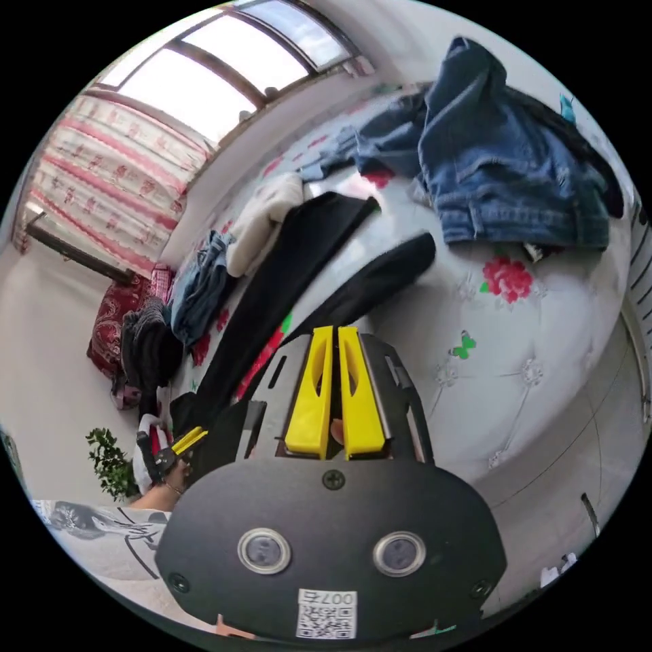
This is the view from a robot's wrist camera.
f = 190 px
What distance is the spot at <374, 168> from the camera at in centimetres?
39.8 cm.
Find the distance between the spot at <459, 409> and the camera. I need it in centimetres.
19.1 cm.
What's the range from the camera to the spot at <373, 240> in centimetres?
33.9 cm.
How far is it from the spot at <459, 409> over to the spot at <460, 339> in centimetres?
9.0 cm.
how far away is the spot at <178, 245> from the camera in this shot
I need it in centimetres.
135.0 cm.
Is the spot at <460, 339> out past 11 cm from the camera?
Yes.
